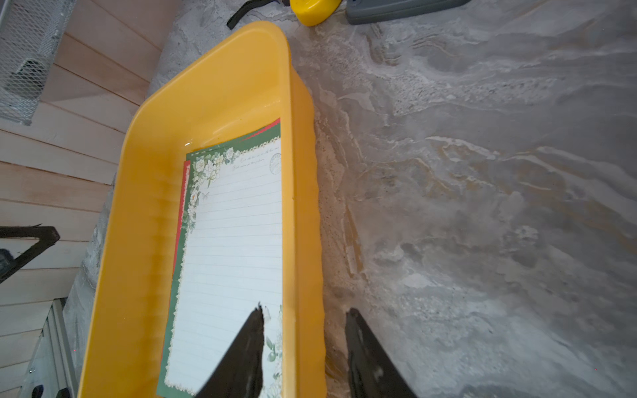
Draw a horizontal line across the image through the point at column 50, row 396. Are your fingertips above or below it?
Above
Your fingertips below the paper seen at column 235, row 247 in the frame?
Yes
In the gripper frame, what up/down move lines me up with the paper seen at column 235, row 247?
2.2 inches down
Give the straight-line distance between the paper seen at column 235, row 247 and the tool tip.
Approximately 5.8 inches
